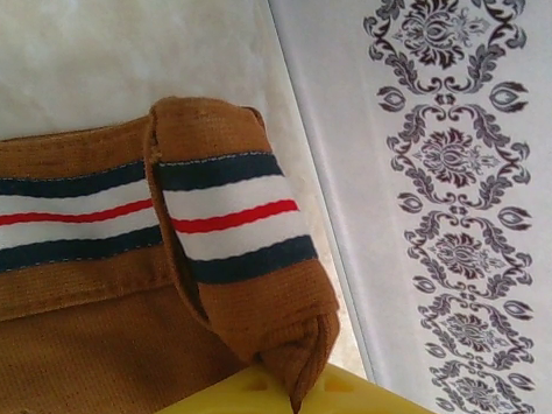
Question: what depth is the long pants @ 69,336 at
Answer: ~5.3 inches

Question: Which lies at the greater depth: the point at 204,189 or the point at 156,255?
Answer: The point at 156,255

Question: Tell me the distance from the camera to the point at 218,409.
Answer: ~2.8 inches

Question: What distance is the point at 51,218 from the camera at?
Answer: ~5.5 inches

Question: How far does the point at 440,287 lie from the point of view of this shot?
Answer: ~10.6 inches

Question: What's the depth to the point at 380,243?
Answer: ~11.1 inches

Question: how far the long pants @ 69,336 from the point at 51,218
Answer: ~1.4 inches

